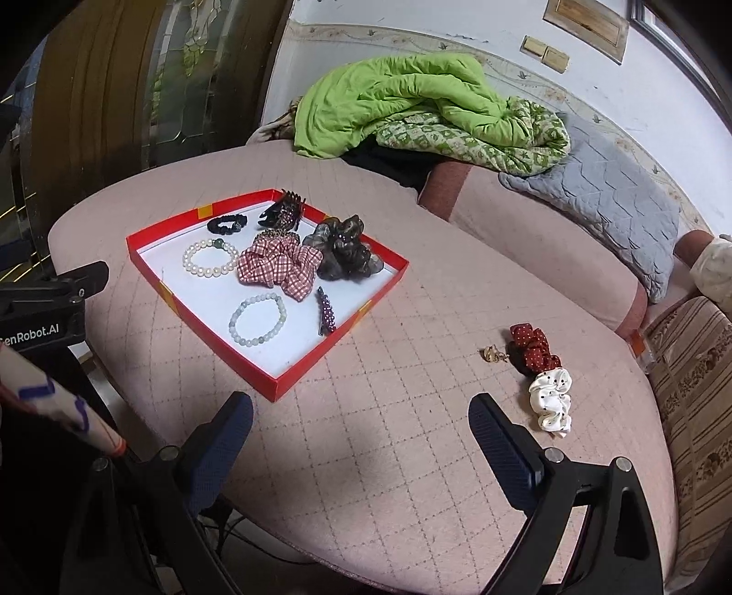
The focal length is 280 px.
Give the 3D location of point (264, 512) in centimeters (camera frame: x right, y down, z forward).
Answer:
(-6.6, 13.3, 15.0)

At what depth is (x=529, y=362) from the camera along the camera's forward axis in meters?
0.32

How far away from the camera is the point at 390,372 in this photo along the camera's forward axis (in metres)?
0.26

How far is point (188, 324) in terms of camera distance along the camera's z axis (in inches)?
8.57

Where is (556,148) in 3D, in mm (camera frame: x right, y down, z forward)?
(516, -447, 510)

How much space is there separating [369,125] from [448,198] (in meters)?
0.33

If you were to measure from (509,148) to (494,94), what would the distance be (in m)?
0.23

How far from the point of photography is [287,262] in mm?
281

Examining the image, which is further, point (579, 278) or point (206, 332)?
point (579, 278)

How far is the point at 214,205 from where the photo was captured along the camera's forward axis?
0.34 m

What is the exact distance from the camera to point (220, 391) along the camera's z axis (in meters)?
0.20

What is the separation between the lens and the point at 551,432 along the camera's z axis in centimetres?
25.5

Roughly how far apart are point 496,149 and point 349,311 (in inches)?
25.28

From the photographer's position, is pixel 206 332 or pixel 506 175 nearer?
pixel 206 332

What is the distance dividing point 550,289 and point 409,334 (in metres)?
0.51

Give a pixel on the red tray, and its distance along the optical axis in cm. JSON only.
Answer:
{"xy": [313, 356], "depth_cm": 22.4}

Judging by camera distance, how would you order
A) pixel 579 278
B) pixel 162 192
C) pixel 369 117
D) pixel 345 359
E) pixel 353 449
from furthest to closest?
1. pixel 369 117
2. pixel 579 278
3. pixel 162 192
4. pixel 345 359
5. pixel 353 449

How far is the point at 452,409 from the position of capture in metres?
0.25
